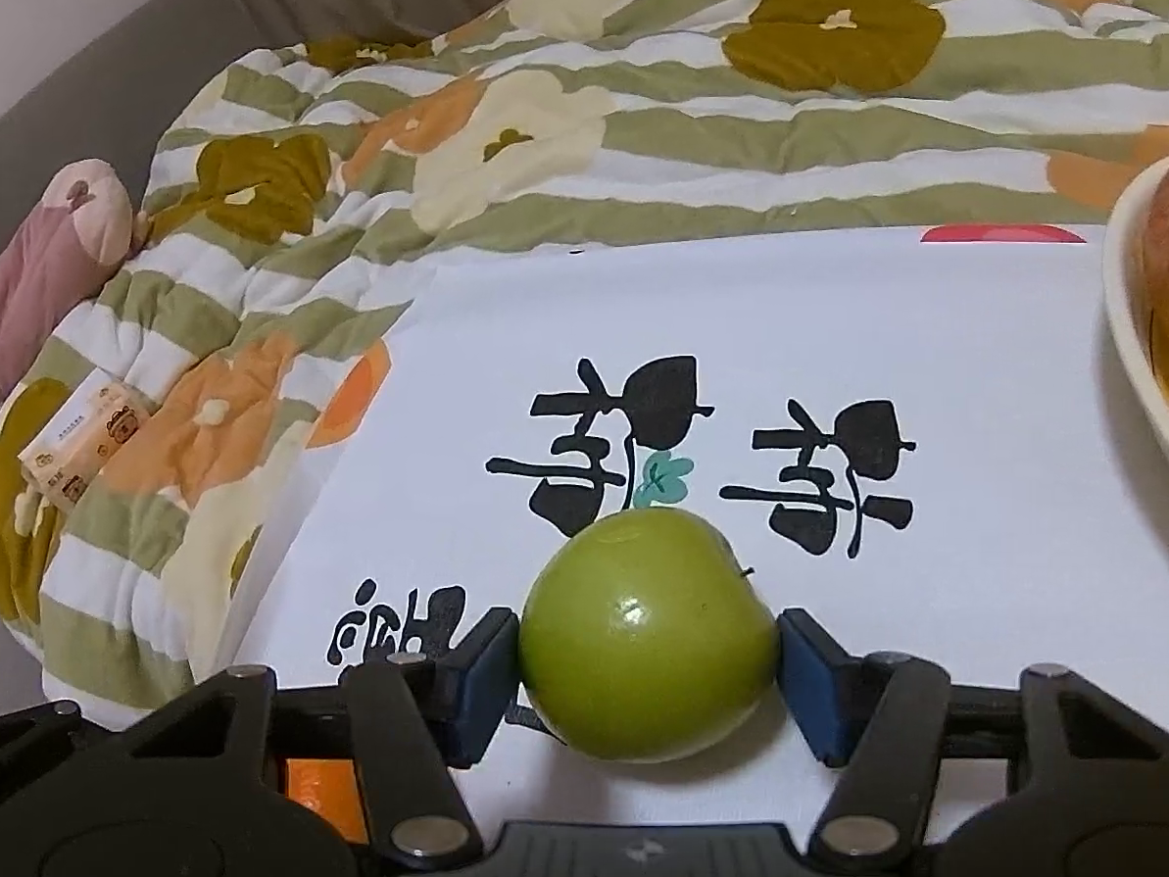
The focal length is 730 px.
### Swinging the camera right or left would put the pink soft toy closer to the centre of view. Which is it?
left

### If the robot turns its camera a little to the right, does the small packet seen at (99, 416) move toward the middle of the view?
no

